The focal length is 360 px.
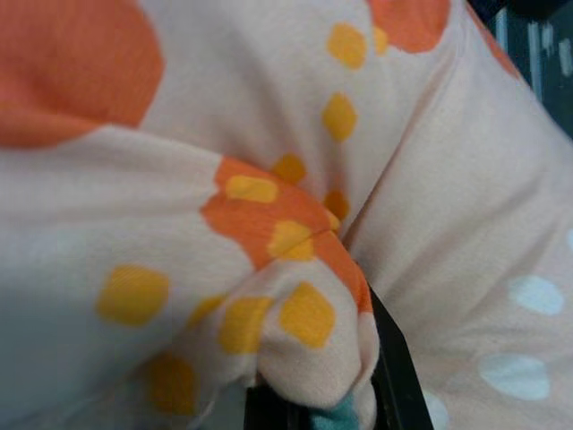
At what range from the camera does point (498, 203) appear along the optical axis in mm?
101

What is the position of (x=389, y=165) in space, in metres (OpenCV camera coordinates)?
(0.026, -0.011, 0.091)

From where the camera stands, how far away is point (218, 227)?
0.197 ft

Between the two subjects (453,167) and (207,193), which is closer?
(207,193)

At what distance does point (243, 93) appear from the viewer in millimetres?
68

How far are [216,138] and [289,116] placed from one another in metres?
0.01

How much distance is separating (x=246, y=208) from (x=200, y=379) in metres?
0.03

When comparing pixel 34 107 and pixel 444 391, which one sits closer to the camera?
pixel 34 107

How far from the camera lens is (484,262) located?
3.99 inches

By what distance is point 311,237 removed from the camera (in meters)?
0.06

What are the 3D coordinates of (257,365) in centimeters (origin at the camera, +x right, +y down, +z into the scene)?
(-0.5, 2.7, 6.3)

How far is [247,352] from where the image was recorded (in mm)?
62

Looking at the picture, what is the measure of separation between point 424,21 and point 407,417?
0.08 metres

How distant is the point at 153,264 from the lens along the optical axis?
60 mm

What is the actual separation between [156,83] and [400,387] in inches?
2.73

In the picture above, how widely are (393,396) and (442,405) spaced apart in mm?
39

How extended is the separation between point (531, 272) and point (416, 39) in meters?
0.07

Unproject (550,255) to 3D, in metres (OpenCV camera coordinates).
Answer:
(0.072, 0.013, 0.099)

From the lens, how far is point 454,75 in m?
0.09

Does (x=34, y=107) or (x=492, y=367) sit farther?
(x=492, y=367)

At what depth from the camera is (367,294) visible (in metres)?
0.07
